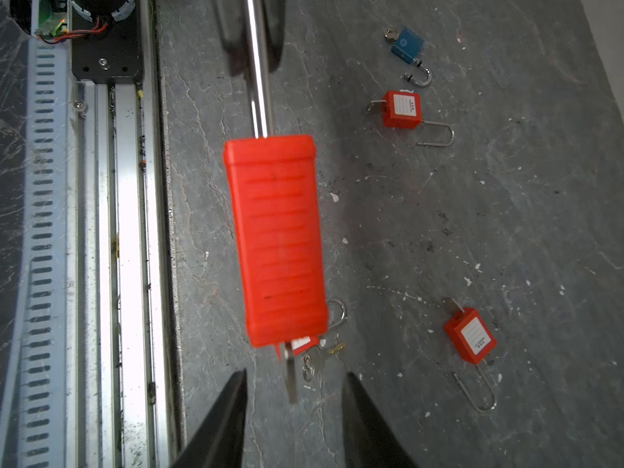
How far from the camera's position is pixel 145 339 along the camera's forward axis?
0.258m

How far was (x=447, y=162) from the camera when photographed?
14.85 inches

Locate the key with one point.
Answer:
(291,376)

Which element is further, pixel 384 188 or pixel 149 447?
pixel 384 188

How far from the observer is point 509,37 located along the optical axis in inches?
17.59

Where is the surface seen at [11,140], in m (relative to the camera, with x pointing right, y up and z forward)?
(-0.317, 0.092, 0.256)

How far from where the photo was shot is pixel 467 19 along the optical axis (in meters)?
0.434

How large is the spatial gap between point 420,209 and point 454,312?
4.99 inches

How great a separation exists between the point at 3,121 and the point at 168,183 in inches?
7.01

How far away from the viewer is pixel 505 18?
45.2 cm

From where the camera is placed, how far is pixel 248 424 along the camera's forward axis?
0.265m

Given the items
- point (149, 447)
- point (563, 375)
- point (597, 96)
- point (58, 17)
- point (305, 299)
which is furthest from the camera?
point (597, 96)

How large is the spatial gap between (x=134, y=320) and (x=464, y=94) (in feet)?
1.680

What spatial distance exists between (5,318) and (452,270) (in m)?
0.485

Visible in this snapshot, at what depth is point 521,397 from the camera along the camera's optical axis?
34.0cm

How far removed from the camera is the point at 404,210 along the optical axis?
0.349 meters

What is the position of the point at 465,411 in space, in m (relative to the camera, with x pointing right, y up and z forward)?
(0.178, -0.195, 0.321)

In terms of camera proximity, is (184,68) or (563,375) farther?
(563,375)
